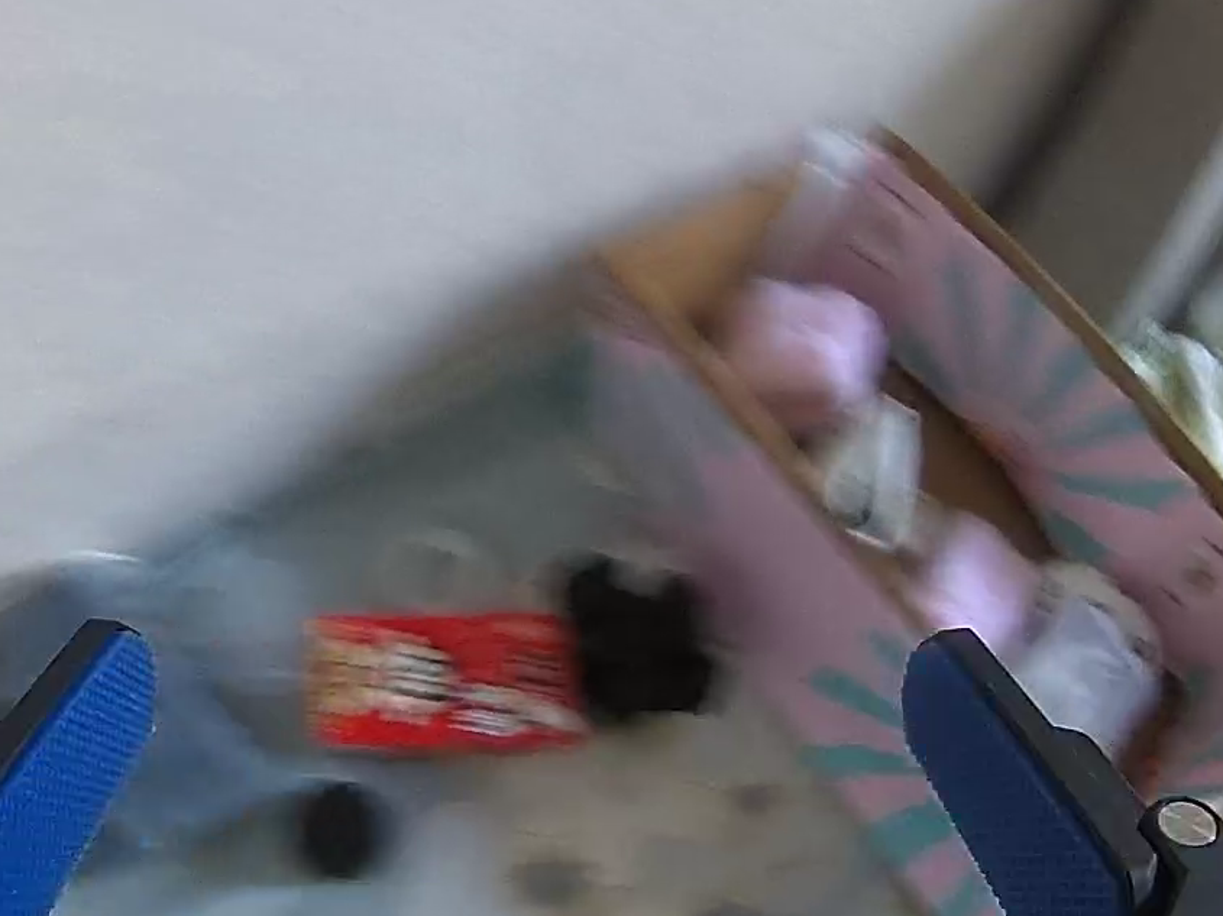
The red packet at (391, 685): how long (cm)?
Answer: 9.7 centimetres.
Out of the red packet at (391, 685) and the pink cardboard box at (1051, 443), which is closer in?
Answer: The red packet.
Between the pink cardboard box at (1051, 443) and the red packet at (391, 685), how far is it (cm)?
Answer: 30.8 centimetres.
